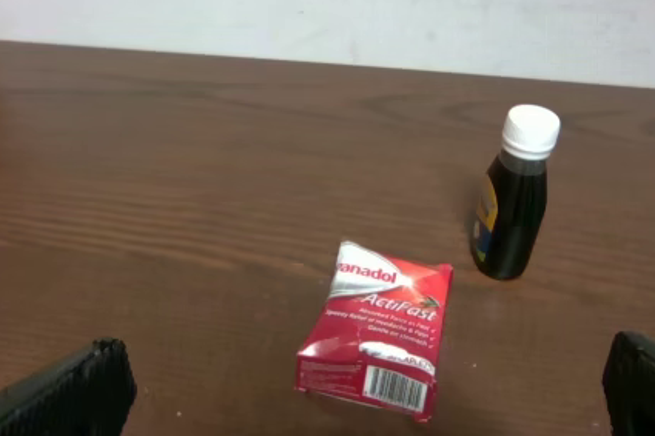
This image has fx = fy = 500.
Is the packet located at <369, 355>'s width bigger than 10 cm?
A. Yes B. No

B. No

